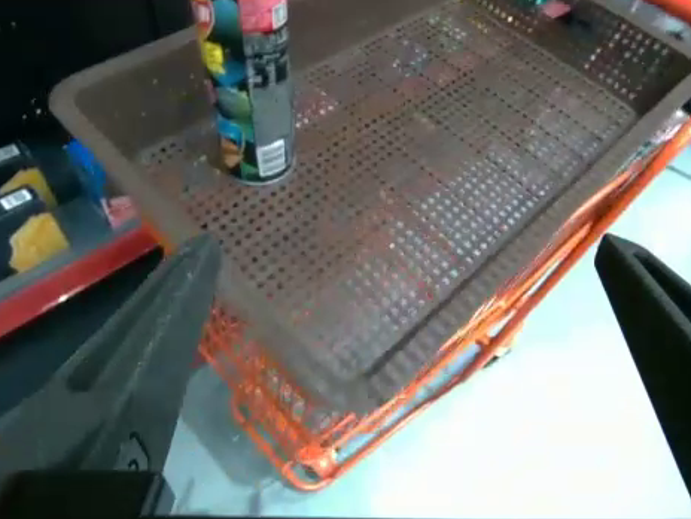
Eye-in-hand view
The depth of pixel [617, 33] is 0.544 m.
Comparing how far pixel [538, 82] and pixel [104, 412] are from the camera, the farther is pixel [538, 82].
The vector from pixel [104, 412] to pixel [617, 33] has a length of 0.649 m.
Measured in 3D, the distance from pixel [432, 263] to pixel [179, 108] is 0.279 m.
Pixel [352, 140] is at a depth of 0.493 m.
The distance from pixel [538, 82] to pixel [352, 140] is 0.254 m.
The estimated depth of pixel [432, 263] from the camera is 0.431 m.
